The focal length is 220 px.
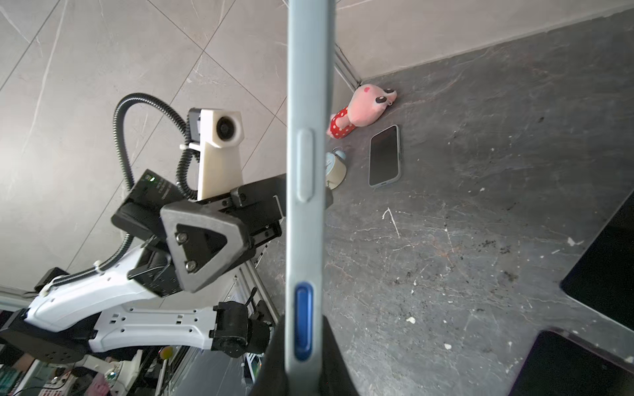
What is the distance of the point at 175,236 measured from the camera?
16.1 cm

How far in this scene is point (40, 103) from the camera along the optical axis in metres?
0.49

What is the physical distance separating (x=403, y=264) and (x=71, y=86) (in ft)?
2.59

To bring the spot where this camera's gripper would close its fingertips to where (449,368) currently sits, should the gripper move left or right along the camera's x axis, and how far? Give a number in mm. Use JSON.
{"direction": "right", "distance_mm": 184}

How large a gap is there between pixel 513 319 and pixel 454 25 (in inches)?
21.46

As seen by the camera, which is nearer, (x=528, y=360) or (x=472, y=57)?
(x=528, y=360)

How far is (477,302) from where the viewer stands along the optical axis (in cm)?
28.6

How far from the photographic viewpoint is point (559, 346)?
220 millimetres

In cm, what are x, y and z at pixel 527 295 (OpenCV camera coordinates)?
(26.0, 10.5, 25.7)

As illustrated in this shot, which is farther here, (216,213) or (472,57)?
(472,57)

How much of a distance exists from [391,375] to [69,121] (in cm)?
81.0

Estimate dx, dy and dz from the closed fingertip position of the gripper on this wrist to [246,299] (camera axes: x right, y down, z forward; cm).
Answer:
(-17.1, 23.8, 58.3)

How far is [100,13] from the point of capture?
1.643 feet

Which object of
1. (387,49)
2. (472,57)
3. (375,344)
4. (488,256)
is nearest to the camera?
(488,256)

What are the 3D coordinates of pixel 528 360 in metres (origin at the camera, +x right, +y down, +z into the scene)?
(0.235, 0.157, 0.231)

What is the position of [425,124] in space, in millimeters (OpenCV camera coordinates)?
(265, -152, 483)

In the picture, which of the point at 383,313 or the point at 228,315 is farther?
the point at 228,315

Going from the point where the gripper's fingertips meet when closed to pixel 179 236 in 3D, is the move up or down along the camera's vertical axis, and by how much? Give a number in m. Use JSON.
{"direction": "up", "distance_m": 0.025}

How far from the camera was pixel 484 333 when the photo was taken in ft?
0.88

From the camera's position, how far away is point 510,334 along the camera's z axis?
0.25 m

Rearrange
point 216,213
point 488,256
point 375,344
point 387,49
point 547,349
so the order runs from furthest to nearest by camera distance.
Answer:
point 387,49
point 375,344
point 488,256
point 547,349
point 216,213

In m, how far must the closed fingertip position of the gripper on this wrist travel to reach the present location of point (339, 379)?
0.04

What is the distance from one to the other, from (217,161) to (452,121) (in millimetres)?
451

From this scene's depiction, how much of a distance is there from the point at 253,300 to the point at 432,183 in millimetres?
546

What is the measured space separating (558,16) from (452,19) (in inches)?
6.55

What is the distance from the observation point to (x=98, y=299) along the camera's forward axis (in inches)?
11.62

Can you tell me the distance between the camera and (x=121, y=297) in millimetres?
292
